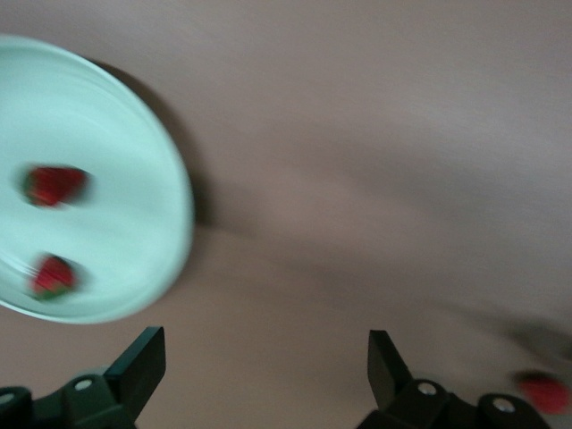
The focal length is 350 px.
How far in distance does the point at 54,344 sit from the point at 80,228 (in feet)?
0.396

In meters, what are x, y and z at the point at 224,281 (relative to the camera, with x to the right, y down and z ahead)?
(-0.051, 0.051, 0.276)

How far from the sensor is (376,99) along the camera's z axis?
22.9 cm

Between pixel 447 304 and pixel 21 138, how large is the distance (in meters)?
0.339

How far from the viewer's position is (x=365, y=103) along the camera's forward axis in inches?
9.06

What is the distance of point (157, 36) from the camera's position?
218mm

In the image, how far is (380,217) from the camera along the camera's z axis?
25.6 cm

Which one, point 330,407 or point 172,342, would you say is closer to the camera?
point 172,342

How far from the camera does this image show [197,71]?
0.738 ft

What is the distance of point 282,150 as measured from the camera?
24.1 cm

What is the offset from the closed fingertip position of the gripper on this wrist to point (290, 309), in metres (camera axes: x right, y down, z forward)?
(0.012, 0.012, 0.119)

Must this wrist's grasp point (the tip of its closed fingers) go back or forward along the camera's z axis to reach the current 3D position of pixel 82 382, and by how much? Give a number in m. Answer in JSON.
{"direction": "back", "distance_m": 0.060}

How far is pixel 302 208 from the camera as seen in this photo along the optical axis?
255mm

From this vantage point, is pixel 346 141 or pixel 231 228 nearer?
pixel 346 141

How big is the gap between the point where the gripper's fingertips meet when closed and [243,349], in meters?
0.144

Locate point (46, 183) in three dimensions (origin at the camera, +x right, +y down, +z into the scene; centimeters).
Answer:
(-16.3, -2.3, 23.1)

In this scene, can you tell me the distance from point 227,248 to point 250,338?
0.277ft

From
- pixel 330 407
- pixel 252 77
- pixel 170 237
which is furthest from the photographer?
pixel 330 407

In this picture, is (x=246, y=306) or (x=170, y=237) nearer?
(x=170, y=237)

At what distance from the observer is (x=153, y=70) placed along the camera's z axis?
0.225 meters

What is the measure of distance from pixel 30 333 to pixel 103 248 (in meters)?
0.117

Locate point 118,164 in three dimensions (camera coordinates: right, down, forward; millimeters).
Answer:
(-119, -38, 240)

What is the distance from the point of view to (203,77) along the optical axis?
0.226 m

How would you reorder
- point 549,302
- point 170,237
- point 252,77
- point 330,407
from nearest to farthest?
point 252,77 < point 170,237 < point 549,302 < point 330,407

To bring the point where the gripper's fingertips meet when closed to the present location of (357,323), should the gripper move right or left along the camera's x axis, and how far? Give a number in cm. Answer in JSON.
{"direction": "right", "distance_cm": 6.8}

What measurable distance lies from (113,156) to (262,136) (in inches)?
4.08
